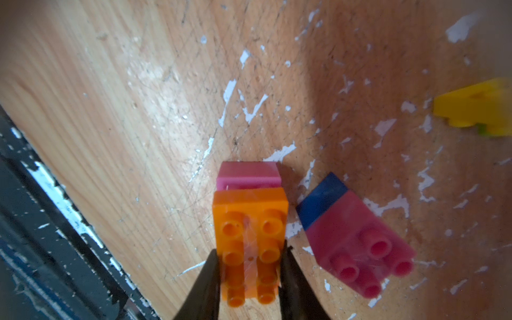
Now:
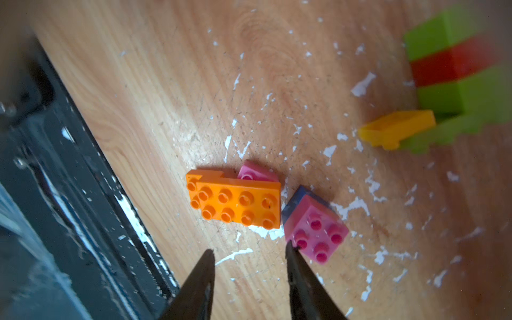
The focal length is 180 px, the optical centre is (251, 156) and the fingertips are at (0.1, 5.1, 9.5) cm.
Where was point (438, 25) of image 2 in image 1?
out of view
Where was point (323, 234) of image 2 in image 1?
[380, 258]
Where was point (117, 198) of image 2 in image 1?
[27, 165]
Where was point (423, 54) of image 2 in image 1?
out of view
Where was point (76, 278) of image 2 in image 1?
out of view
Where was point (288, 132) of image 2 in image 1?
[332, 90]
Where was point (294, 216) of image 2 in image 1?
[332, 225]
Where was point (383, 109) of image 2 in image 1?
[479, 71]
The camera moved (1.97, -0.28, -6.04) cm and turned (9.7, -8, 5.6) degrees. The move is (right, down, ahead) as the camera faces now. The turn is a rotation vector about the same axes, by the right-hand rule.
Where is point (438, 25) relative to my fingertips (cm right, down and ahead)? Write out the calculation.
Same point in image 1: out of view, so can't triangulate
Depth ≈ 10.7 cm
Right of the camera ≈ 11.2 cm
Down from the camera ≈ -7.3 cm
Offset = (right, down, depth) - fingertips = (11.2, -7.3, 10.7) - (0.1, 5.1, 9.5) = (11.1, -12.4, 1.2) cm
Between the fingers? no
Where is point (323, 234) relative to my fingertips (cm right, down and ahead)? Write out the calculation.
Same point in image 1: (380, 258)
Lens distortion: small
Corrected for the turn = (380, 258) rotated by (-9.7, 8, -5.6) degrees = (458, 303)
Shift in x = 458 - 323 = 135 px
Pixels from centre = 458 - 251 = 207 px
Depth = (focal length * move right - pixels from centre * move ahead) / shift = (180 * 1.97 - 207 * (-6.04)) / 135 = (354.6 - (-1250.28)) / 135 = 1604.88 / 135 = 11.9 cm
Right of the camera ≈ 4.8 cm
Down from the camera ≈ 4.8 cm
Offset = (right, down, depth) - fingertips = (4.8, 4.8, 11.9) - (0.1, 5.1, 9.5) = (4.7, -0.3, 2.4) cm
Between the fingers? no
